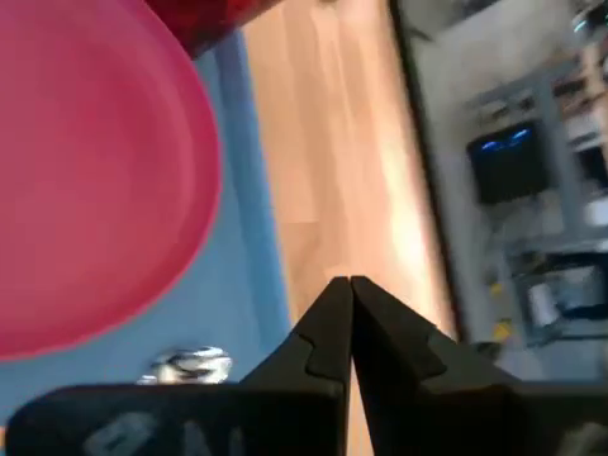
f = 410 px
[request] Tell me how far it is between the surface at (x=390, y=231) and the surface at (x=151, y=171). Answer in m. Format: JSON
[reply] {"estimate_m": 0.293}
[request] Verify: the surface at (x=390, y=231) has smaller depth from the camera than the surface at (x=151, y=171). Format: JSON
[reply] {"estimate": false}
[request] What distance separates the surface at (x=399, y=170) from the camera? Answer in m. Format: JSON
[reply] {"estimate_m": 0.534}
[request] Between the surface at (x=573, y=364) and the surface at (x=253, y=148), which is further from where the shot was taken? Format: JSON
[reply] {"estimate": "surface at (x=573, y=364)"}
